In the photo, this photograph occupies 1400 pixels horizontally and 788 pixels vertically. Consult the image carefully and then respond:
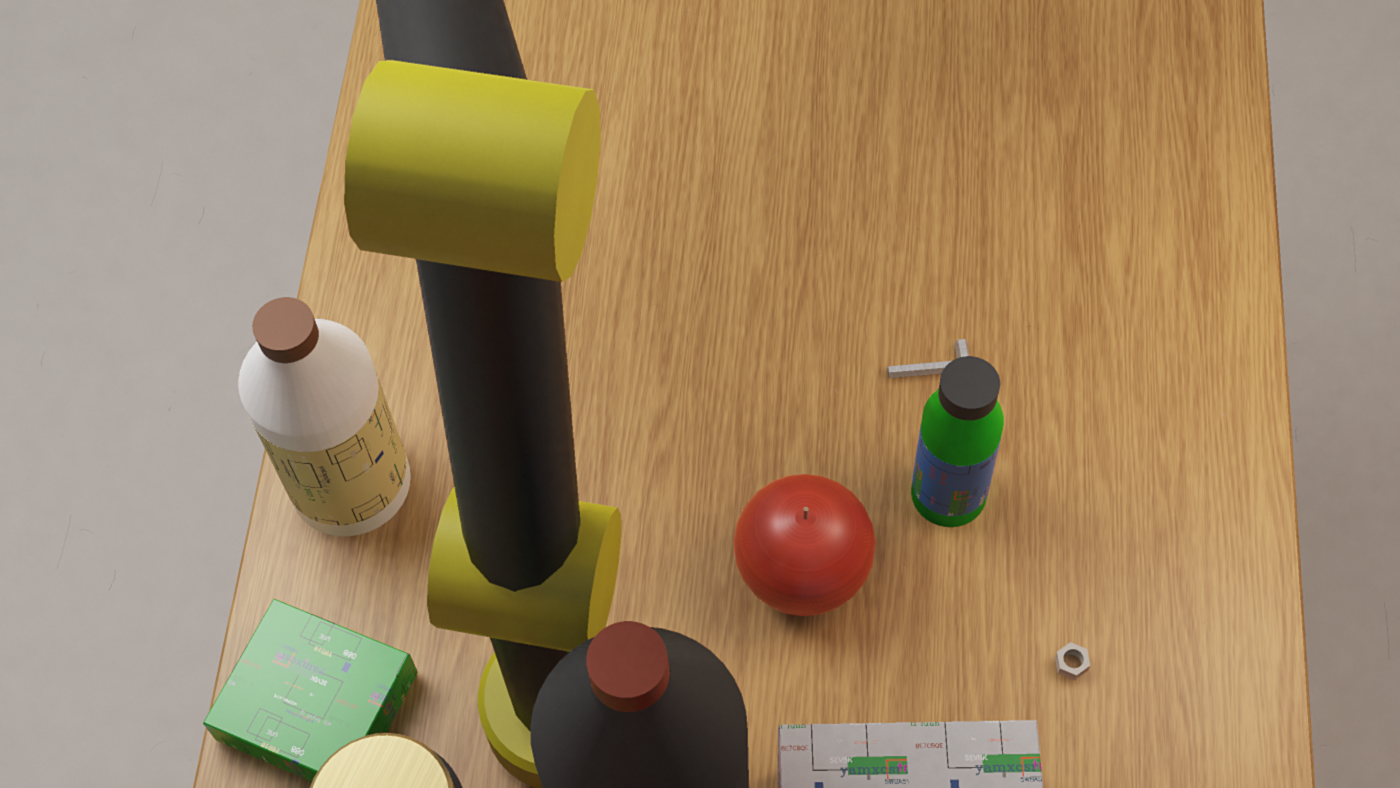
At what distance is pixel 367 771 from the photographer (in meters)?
0.908

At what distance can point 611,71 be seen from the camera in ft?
4.068

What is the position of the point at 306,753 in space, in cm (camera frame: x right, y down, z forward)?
(-20.1, 18.4, 100.2)

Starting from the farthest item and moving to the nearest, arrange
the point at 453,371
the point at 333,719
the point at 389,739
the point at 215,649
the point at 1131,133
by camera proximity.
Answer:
the point at 215,649 → the point at 1131,133 → the point at 333,719 → the point at 389,739 → the point at 453,371

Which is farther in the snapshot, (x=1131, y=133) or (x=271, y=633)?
(x=1131, y=133)

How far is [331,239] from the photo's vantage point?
1186 mm

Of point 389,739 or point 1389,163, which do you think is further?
point 1389,163

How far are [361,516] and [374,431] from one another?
0.073m

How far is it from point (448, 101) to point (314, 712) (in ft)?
1.539

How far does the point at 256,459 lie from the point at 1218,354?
1.016m

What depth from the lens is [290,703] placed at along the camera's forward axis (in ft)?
3.330

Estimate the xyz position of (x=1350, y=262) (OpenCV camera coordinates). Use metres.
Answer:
(0.635, -0.128, 1.914)

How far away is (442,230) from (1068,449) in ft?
1.811

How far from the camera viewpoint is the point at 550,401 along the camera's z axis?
0.743 metres

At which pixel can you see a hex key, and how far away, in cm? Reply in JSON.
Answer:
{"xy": [927, 367], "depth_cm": 112.4}

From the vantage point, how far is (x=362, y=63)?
4.097 ft

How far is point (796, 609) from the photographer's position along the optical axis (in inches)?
40.39

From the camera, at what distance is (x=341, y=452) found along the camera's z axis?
1009mm
